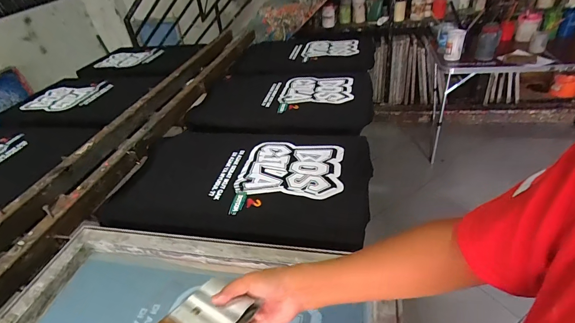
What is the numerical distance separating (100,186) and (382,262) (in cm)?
75.6

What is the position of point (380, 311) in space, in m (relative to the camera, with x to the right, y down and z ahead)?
(0.145, 0.235, 0.513)

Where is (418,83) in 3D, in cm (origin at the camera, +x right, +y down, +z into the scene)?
(96.2, -57.6, 240.3)

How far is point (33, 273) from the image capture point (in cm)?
68.3

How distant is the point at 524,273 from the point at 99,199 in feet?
2.923

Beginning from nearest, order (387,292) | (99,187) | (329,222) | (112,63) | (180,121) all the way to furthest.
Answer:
(387,292) < (329,222) < (99,187) < (180,121) < (112,63)

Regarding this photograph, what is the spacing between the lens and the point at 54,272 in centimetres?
63.4

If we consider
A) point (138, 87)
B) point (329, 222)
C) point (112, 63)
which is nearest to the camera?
point (329, 222)

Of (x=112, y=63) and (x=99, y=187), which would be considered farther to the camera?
(x=112, y=63)

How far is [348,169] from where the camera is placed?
81.5 centimetres

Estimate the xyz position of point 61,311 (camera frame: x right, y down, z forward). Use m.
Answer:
(-0.419, 0.278, 0.607)

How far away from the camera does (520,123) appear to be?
231.2 cm

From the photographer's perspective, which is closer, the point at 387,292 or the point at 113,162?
the point at 387,292

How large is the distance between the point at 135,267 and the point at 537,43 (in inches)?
83.88

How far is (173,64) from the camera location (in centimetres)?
166.9

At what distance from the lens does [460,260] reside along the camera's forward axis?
39.2 cm

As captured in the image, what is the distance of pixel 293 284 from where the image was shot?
436mm

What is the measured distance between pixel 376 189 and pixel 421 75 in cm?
93.7

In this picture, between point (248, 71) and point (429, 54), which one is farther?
point (429, 54)

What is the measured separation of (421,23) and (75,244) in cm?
231.9

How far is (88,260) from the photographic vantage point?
676 mm

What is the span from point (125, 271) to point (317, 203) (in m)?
0.423

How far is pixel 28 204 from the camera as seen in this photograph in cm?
80.5
